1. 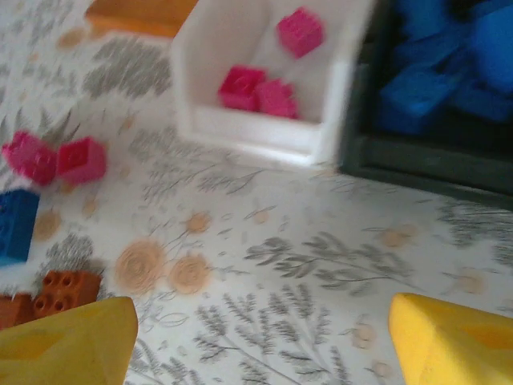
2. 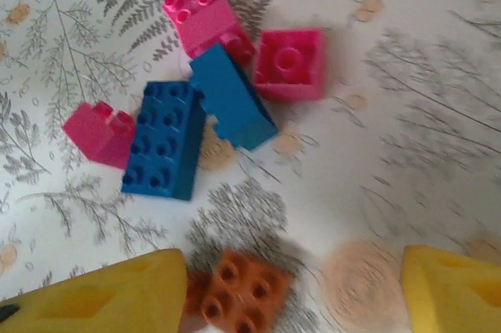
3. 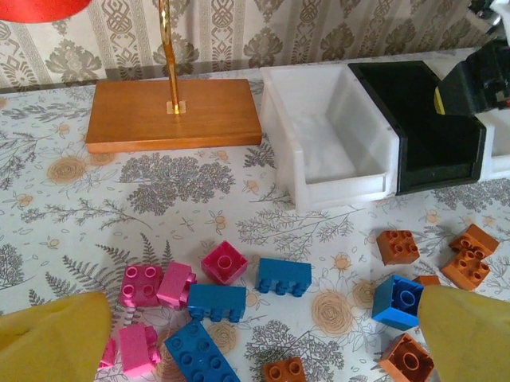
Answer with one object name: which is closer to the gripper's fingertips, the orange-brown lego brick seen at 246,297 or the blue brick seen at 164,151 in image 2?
orange-brown lego brick

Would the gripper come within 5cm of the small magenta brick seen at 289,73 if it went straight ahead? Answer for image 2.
Yes.

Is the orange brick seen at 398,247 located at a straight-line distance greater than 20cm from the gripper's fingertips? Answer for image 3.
Yes.

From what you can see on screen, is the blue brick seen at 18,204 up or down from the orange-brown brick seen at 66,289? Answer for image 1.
up

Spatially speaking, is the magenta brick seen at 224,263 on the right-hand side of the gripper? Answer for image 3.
No.

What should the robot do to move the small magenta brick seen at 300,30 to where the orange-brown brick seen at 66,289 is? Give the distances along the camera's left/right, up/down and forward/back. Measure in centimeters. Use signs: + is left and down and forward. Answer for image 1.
[+16.9, +20.8, -5.5]

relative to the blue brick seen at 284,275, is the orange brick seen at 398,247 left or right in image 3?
right

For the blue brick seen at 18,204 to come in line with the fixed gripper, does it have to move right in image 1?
Yes.

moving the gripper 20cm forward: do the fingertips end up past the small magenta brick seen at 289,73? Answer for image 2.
Yes.

